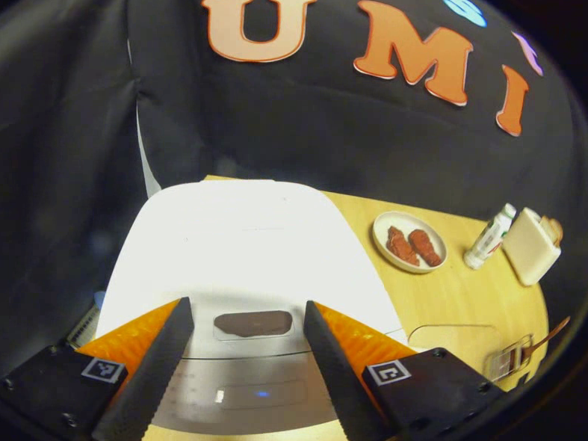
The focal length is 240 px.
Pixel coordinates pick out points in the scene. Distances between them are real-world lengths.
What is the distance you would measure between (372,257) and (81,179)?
79.5 cm

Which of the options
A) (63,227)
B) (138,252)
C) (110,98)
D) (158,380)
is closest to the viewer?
(158,380)

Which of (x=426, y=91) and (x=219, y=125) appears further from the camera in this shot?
(x=219, y=125)

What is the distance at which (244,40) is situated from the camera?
1.554ft

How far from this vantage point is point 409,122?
0.581 meters

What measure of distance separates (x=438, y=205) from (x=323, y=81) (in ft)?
1.958

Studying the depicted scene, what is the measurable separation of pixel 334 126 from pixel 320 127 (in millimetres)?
42

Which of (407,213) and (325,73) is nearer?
(325,73)

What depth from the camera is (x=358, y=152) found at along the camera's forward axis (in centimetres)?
67.8

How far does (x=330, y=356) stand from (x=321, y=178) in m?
0.699

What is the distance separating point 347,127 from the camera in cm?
62.8

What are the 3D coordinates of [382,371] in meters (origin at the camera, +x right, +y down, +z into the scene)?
(0.039, 0.067, 0.073)

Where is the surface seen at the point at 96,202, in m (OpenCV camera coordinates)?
(-0.612, -0.061, 0.557)

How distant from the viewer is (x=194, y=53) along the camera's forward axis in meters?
0.517

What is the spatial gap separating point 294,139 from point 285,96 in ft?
0.498

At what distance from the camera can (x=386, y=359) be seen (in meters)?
0.087

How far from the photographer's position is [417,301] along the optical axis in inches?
15.45

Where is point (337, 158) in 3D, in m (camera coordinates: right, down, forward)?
(0.138, -0.210, 0.703)

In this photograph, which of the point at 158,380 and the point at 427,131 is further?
the point at 427,131

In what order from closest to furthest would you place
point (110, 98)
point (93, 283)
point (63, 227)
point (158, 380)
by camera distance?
1. point (158, 380)
2. point (63, 227)
3. point (110, 98)
4. point (93, 283)

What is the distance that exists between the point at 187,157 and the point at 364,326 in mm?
855

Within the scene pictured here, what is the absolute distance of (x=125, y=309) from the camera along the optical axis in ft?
0.441

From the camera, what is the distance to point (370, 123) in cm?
60.9
